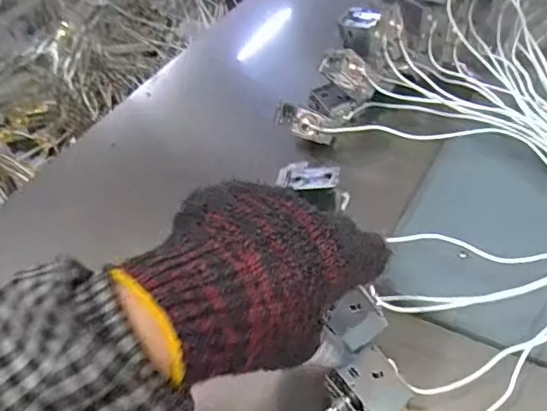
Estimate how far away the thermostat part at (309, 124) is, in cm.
49.2
